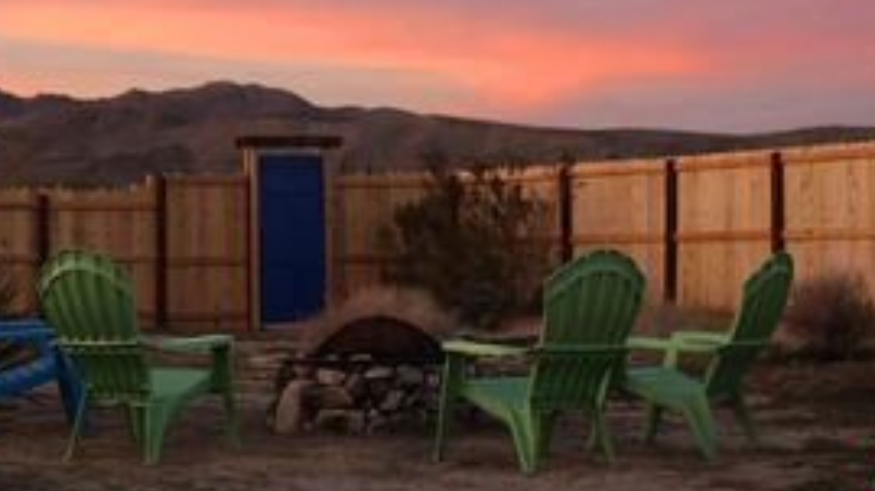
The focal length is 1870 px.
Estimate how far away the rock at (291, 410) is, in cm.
1103.9
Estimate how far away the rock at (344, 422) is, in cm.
1087.1
